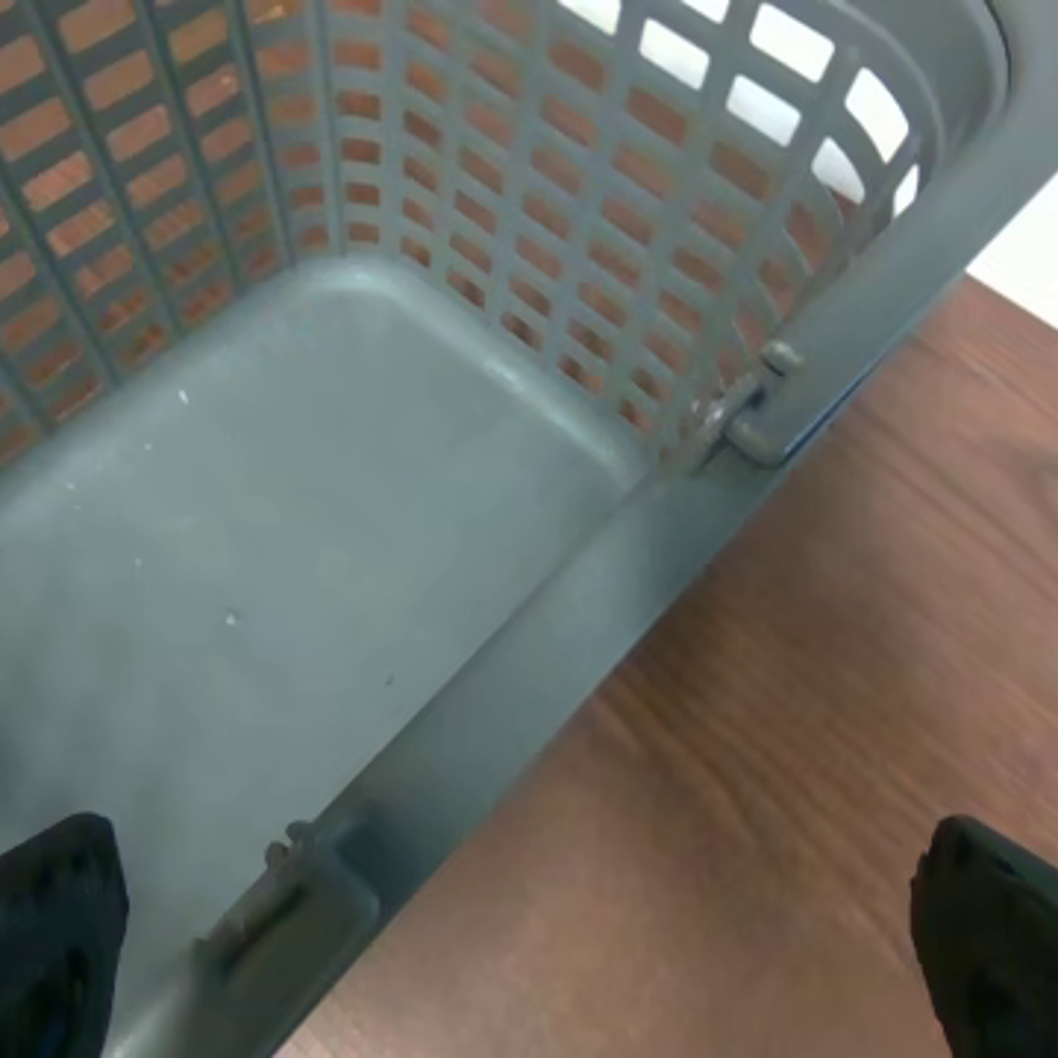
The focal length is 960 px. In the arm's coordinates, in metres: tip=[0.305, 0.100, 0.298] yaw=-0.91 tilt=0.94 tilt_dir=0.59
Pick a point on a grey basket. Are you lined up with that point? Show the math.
Grey basket: pixel (445, 274)
Going straight down, the gripper lands at: (434, 984)
Gap right in the image: about -0.012 m
Gap up in the image: about 0.304 m
Image right, in the arm's axes = (cos(yaw), sin(yaw)) = (cos(-0.91), sin(-0.91)) = (0.614, -0.790)
Image up, in the arm's axes = (-sin(yaw), cos(yaw)) = (0.790, 0.614)
Move = gap right * image right + gap up * image up = -0.012 * (0.614, -0.790) + 0.304 * (0.790, 0.614) = (0.233, 0.196) m
Goal = tip + move = (0.305, 0.100) + (0.233, 0.196) = (0.538, 0.296) m
Length of the move = sqrt(0.233^2 + 0.196^2) = 0.304 m
Lined up (within 0.02 m)? 0.304 >= 0.02, so no
